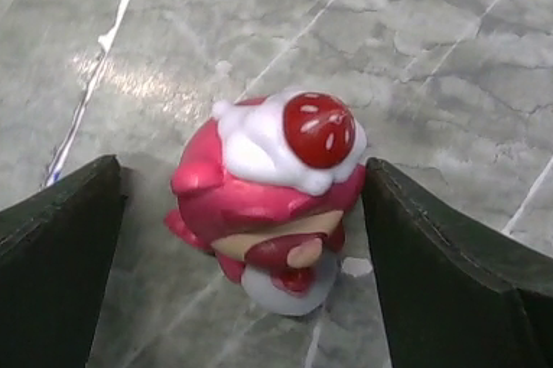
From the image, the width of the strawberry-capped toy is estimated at 38 mm.
